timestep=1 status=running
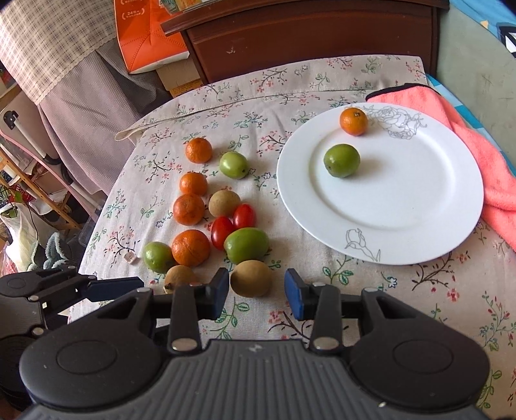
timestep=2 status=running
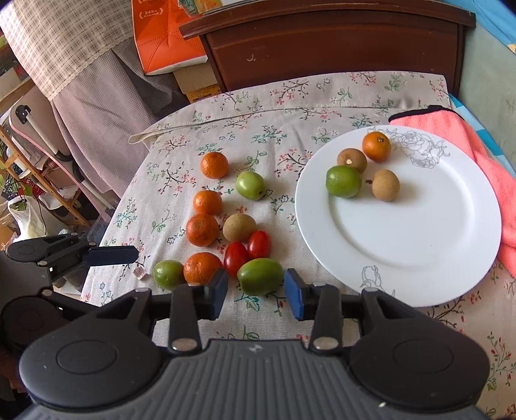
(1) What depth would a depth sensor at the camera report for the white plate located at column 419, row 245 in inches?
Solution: 6.3
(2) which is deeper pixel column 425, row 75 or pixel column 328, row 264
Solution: pixel column 425, row 75
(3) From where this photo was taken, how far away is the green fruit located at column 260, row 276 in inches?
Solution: 6.6
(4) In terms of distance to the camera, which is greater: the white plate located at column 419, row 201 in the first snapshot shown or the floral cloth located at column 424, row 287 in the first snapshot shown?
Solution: white plate
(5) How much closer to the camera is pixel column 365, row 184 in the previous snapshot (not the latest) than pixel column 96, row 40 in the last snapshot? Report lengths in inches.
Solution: 5.4
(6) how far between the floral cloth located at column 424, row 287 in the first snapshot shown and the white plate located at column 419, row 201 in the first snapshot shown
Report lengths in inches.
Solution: 2.9
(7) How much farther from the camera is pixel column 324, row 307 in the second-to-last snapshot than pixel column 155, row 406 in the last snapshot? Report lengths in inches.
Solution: 1.7
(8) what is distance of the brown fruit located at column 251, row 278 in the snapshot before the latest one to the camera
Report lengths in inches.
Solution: 6.3
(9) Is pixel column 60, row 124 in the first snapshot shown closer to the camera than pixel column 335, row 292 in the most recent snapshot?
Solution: Nope
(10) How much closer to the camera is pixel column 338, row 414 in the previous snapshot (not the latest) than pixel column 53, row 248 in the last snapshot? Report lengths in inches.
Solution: 4.8
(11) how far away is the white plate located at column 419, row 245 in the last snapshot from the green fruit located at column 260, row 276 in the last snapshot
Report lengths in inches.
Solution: 5.1
